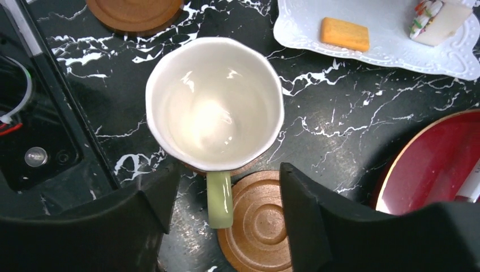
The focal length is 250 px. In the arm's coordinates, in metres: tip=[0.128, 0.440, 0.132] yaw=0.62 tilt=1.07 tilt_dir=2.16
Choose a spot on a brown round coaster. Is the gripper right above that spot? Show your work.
Brown round coaster: at (135, 17)
Going straight down, the gripper lands at: (227, 167)
Gap right in the picture: about -0.100 m
Gap up in the picture: about 0.171 m
Picture right, in the arm's axes = (cos(yaw), sin(yaw)) = (cos(0.62), sin(0.62)) = (0.814, 0.581)
Picture up, in the arm's axes = (-sin(yaw), cos(yaw)) = (-0.581, 0.814)
Move = gap right * picture right + gap up * picture up = -0.100 * (0.814, 0.581) + 0.171 * (-0.581, 0.814) = (-0.181, 0.081) m
Target = tip + move = (0.128, 0.440) + (-0.181, 0.081) = (-0.053, 0.521) m
Distance to move = sqrt((-0.181)^2 + 0.081^2) = 0.198 m
Lined up (within 0.02 m)? 0.198 >= 0.02, so no
